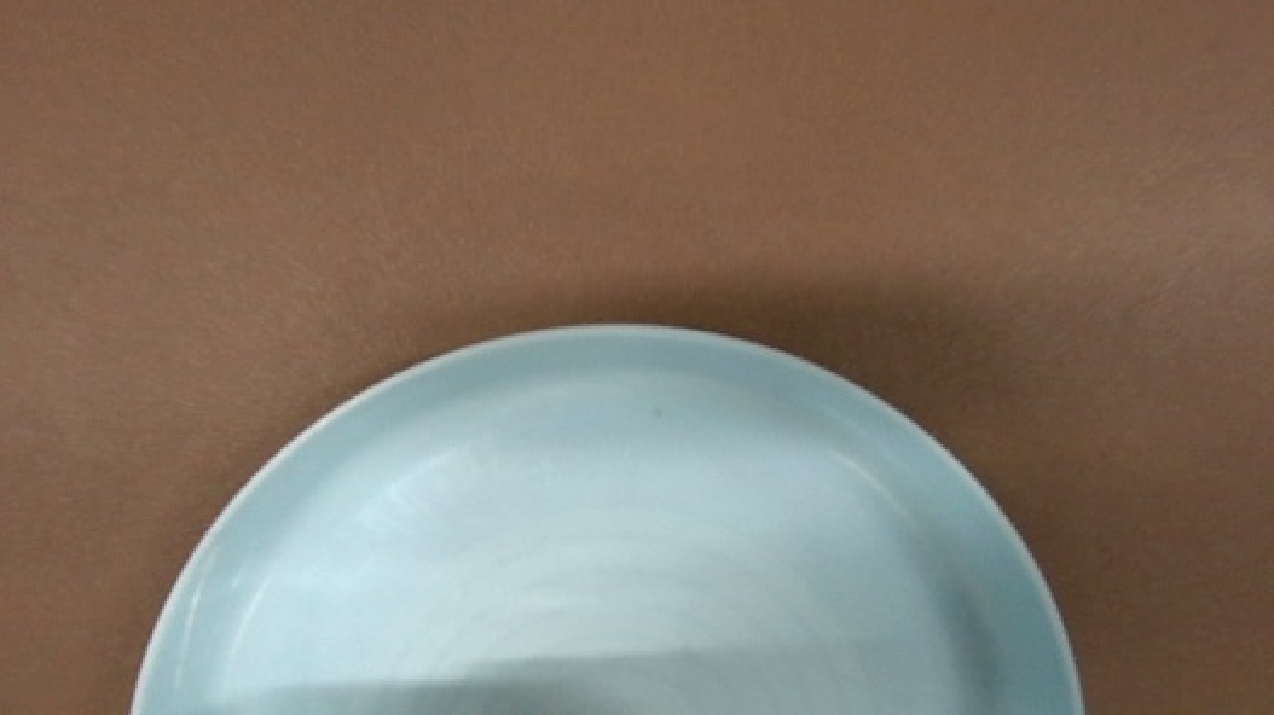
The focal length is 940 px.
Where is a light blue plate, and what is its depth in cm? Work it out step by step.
Location: (678, 535)
Edge pixels: (170, 600), (1066, 646)
Apparent size = sqrt((1066 - 170)^2 + (646 - 600)^2) = 897 px
Real size ≈ 16.9 cm
Distance = focal length * real size / apparent size = 940 * 16.9 / 897 = 17.7 cm
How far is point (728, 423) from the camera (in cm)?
18.1
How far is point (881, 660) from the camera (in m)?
0.193
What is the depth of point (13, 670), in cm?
19.1
